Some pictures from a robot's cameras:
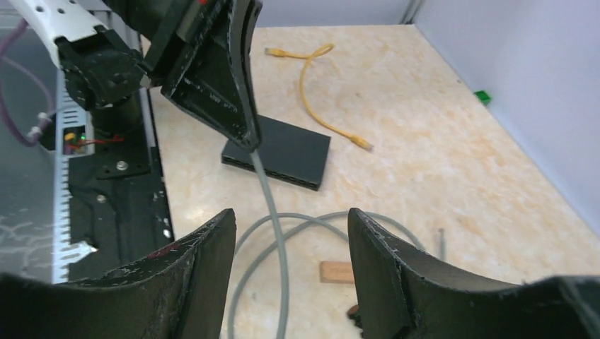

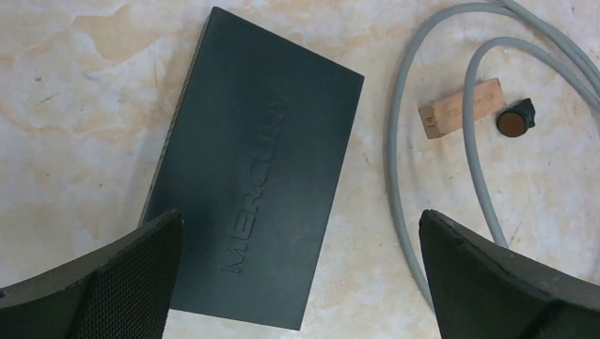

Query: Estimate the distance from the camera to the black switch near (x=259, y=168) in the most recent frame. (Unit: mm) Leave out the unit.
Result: 225
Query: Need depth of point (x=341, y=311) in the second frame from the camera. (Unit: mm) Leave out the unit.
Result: 272
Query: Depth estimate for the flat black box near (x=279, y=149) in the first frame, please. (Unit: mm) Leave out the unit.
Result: 487
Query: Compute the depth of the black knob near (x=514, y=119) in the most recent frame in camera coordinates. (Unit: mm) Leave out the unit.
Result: 323
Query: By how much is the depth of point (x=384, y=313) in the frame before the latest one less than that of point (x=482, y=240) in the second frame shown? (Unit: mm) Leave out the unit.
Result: 26
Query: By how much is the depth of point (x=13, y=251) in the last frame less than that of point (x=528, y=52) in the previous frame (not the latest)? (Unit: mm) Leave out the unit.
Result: 439
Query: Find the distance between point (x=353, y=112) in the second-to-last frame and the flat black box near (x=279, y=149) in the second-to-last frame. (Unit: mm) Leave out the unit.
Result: 200
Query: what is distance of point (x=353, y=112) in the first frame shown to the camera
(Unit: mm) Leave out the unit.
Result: 606
